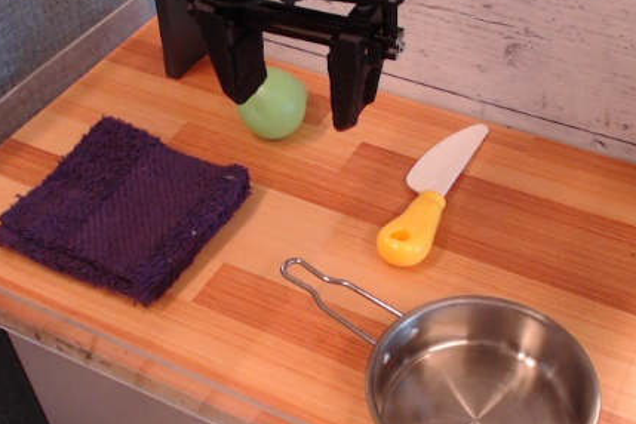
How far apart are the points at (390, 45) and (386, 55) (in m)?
0.006
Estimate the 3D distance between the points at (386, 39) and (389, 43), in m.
0.002
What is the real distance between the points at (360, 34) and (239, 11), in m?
0.06
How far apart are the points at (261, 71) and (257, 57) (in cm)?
1.0
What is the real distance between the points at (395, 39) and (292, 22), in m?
0.05
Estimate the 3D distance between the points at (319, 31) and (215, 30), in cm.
4.8
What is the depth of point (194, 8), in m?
0.40
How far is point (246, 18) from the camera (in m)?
0.39
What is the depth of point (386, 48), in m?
0.37
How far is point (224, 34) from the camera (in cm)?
39.3
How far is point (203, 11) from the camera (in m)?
0.39
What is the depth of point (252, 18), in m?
0.39
